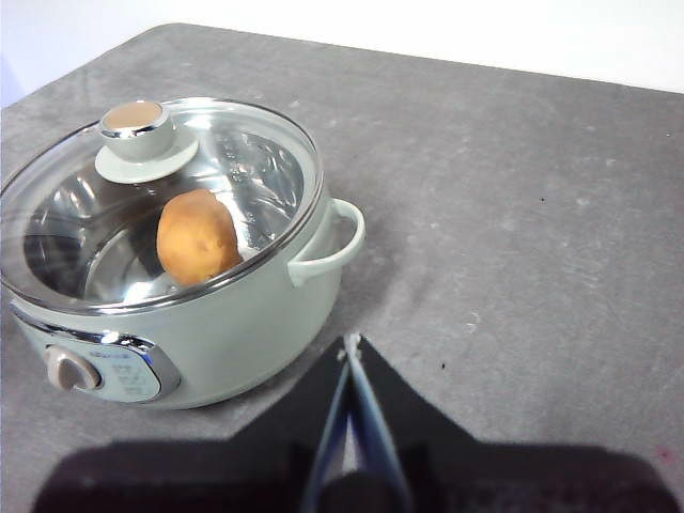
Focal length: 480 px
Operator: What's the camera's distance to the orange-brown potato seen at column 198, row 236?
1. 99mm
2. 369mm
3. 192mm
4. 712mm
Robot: 2
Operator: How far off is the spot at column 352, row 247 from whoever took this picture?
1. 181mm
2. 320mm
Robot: 2
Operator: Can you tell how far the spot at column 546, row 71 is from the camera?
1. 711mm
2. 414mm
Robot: 1
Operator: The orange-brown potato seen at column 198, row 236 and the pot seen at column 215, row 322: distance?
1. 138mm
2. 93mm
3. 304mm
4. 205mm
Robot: 2
